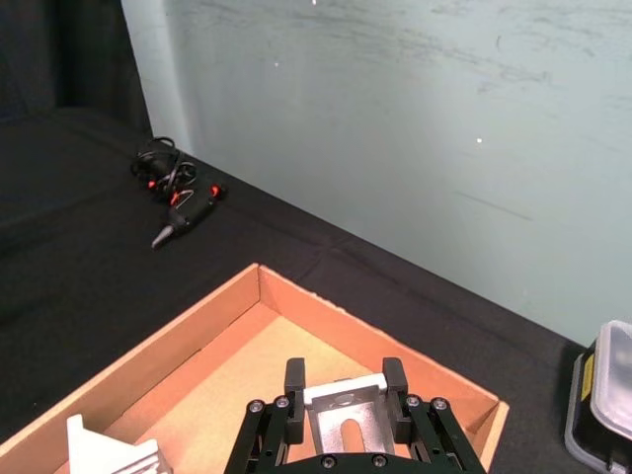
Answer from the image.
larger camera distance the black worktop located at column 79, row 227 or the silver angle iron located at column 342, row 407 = the black worktop
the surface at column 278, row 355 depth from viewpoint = 29.0 cm
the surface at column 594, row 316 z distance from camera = 56.3 cm
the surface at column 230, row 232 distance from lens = 40.6 cm
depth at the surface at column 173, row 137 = 106.1 cm
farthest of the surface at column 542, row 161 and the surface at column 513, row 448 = the surface at column 542, row 161
